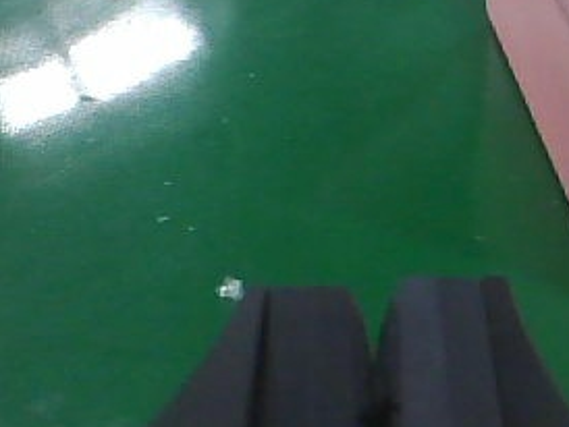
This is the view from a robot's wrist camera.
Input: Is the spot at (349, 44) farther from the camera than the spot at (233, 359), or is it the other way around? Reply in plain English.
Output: Between the spot at (233, 359) and the spot at (349, 44), the one that lies farther from the camera is the spot at (349, 44).
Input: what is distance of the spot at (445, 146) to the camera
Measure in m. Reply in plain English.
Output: The depth of the spot at (445, 146) is 0.399 m.
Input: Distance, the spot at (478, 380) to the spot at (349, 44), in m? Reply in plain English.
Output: Straight-line distance, the spot at (478, 380) to the spot at (349, 44): 0.391 m.
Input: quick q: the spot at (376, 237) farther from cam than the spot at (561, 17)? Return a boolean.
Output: true
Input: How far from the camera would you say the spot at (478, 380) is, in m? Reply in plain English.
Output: The spot at (478, 380) is at a depth of 0.098 m.
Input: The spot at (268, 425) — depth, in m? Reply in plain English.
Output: The spot at (268, 425) lies at roughly 0.097 m from the camera.
